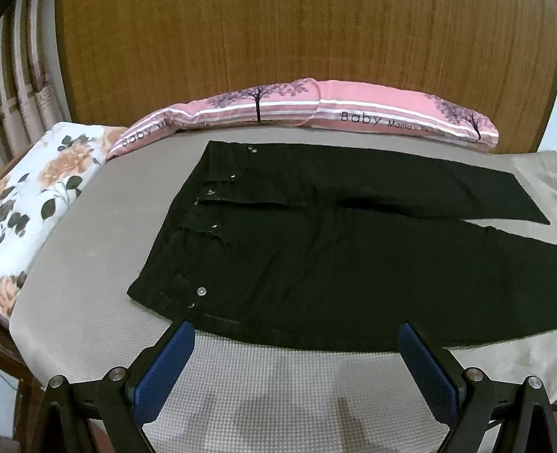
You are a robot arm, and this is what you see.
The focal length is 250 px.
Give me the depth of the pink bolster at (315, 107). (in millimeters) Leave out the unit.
518
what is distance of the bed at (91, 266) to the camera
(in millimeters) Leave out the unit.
302
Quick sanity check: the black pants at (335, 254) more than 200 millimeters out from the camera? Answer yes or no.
yes
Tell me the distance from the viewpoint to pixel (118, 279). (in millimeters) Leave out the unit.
284
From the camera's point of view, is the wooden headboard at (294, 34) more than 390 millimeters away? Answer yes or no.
yes
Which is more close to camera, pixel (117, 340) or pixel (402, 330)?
pixel (402, 330)
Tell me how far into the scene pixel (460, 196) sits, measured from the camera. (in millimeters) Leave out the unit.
369
